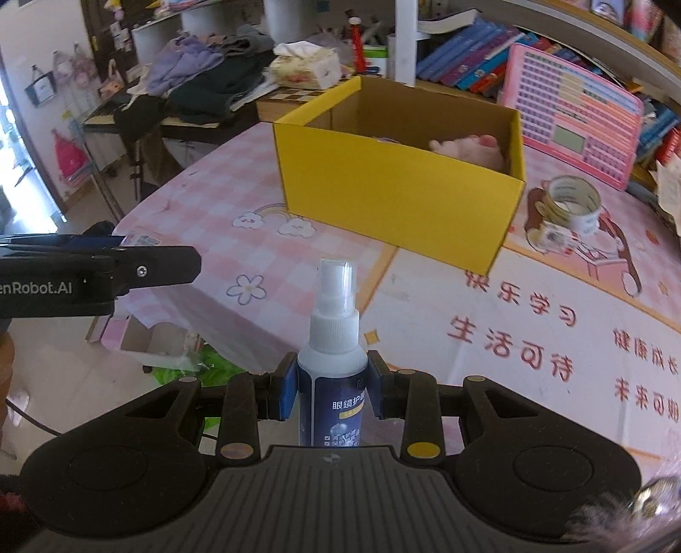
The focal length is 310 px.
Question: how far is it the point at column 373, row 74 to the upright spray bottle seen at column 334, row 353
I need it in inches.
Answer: ~29.6 in

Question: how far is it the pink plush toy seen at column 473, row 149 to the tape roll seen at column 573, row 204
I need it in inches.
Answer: ~7.0 in

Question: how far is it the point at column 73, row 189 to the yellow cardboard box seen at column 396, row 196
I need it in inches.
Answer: ~110.1 in

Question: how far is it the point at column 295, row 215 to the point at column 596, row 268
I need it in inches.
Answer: ~15.7 in

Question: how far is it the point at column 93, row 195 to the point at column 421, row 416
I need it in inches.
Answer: ~111.2 in

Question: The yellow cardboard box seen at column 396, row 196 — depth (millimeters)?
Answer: ~286 mm

